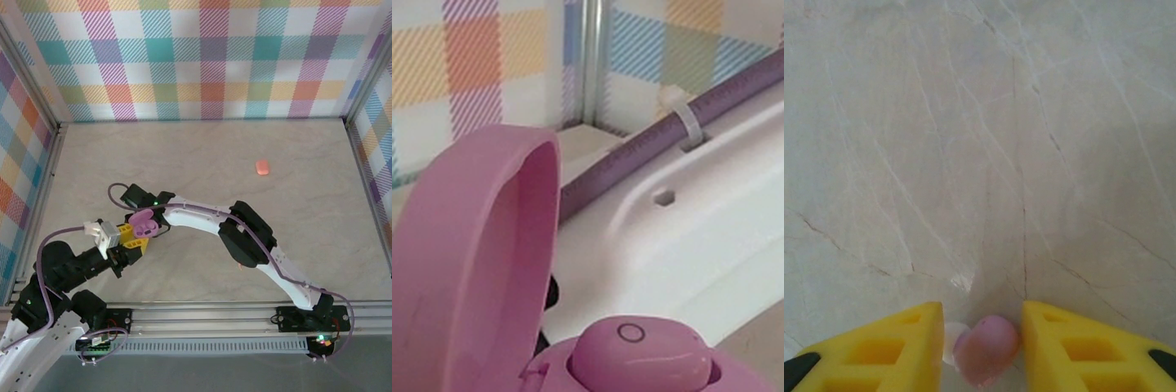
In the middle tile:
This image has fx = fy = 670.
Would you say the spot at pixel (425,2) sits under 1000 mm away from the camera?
Yes
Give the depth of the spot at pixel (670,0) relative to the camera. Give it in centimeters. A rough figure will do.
The spot at pixel (670,0) sits about 95 cm away.
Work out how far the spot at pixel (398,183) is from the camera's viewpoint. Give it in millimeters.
The depth is 854 mm.
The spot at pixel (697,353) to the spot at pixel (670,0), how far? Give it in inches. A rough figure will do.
Close to 36 in.
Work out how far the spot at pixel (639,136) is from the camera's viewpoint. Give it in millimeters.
About 179 mm from the camera.
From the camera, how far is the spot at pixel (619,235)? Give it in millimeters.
It's about 159 mm away.
